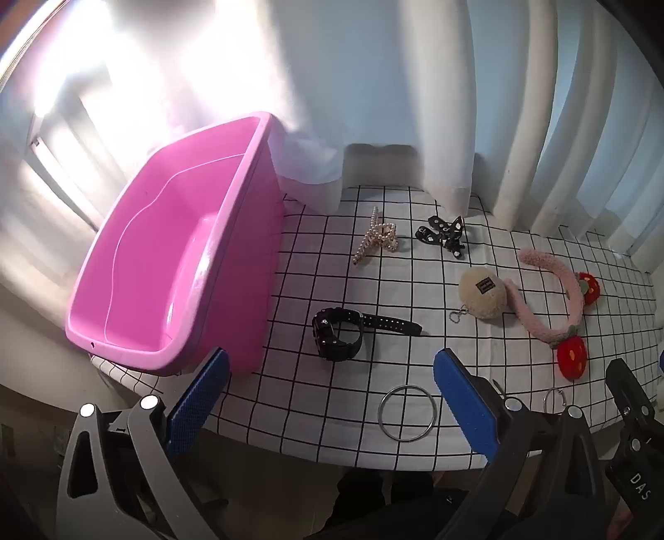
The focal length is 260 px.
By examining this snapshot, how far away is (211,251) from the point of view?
7.23 inches

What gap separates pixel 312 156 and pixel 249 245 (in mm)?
167

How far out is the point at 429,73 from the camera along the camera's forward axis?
0.709 ft

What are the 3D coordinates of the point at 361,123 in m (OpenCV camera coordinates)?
(0.048, -0.249, 0.358)

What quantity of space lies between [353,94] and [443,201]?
9.00 inches

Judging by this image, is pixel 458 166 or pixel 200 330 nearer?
pixel 200 330

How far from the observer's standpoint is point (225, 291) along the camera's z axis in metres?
0.221

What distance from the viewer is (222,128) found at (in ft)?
1.061

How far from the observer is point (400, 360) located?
30.3 cm

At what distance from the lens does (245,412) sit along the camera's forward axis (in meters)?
0.290

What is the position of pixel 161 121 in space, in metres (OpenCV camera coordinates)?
(-0.285, -0.260, 0.293)

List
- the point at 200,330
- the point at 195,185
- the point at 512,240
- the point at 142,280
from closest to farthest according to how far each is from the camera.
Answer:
the point at 200,330
the point at 142,280
the point at 512,240
the point at 195,185

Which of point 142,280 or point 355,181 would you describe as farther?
point 355,181

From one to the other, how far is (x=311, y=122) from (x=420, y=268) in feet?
0.845

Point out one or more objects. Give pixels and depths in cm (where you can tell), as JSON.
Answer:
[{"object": "empty pink bin", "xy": [166, 266], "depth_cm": 39.0}, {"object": "beige plush keychain", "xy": [484, 293], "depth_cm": 28.3}, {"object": "pink strawberry headband", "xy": [556, 299]}, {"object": "black watch", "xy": [345, 337]}, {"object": "large silver ring", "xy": [408, 412]}, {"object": "black bow clip", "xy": [442, 235], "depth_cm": 35.6}]

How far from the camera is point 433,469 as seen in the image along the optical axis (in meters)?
0.223

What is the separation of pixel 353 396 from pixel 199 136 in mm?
454

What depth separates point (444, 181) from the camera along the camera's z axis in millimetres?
346
